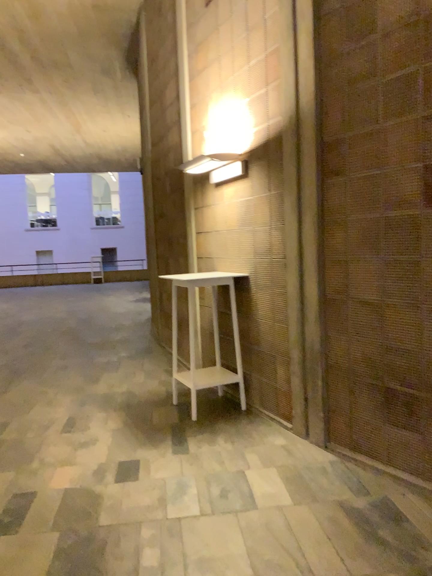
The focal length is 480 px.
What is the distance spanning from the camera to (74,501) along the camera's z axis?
2.72m

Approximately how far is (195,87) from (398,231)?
2860 mm

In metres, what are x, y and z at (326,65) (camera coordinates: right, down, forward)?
(0.70, -1.36, 3.01)

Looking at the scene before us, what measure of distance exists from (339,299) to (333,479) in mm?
1093

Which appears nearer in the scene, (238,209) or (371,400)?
(371,400)

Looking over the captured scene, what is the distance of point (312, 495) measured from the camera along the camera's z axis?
2684mm

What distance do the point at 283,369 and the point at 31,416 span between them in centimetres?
219

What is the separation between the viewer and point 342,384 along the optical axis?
3137mm

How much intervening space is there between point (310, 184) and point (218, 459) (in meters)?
1.92

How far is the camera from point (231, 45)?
3992mm

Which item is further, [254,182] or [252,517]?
[254,182]

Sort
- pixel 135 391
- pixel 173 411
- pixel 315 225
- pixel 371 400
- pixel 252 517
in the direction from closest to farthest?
1. pixel 252 517
2. pixel 371 400
3. pixel 315 225
4. pixel 173 411
5. pixel 135 391

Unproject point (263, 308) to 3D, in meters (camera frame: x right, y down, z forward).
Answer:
(0.38, 0.21, 3.81)

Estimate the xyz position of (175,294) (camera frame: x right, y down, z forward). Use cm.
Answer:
(-35, 12, 427)

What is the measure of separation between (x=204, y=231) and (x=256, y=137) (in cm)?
135

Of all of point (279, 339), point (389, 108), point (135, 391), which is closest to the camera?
point (389, 108)

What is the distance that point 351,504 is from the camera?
2576 mm

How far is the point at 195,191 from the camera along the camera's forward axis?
4.94m

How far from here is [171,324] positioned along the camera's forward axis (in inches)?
170

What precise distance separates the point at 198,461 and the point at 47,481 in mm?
945

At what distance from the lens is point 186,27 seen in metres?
4.78

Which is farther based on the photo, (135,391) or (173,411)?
(135,391)

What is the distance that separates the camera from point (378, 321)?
2855mm
